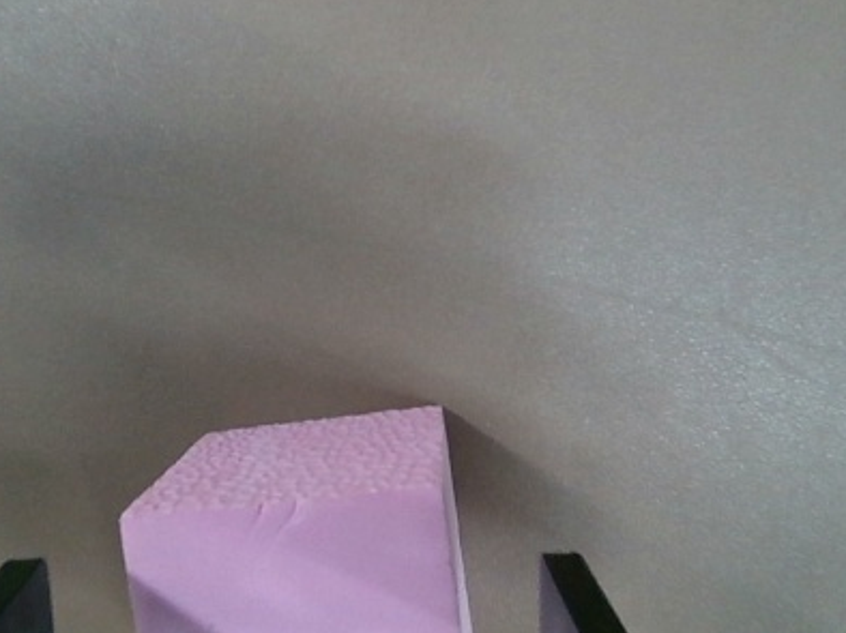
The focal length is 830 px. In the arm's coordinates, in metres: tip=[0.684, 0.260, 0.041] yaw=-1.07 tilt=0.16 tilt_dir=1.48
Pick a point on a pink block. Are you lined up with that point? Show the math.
Pink block: at (308, 608)
Where the gripper would land: (298, 567)
Error right in the image ≈ 0.006 m
Error up in the image ≈ 0.002 m
Image right, in the arm's axes = (cos(yaw), sin(yaw)) = (cos(-1.07), sin(-1.07)) = (0.480, -0.877)
Image up, in the arm's axes = (-sin(yaw), cos(yaw)) = (0.877, 0.480)
Move = error right × image right + error up × image up = 0.006 × (0.480, -0.877) + 0.002 × (0.877, 0.480) = (0.005, -0.004) m
Target = tip + move = (0.684, 0.260) + (0.005, -0.004) = (0.689, 0.256) m
Distance to move = √(0.005² + (-0.004)²) = 0.006 m
Lined up (within 0.02 m)? 0.006 < 0.02, so yes
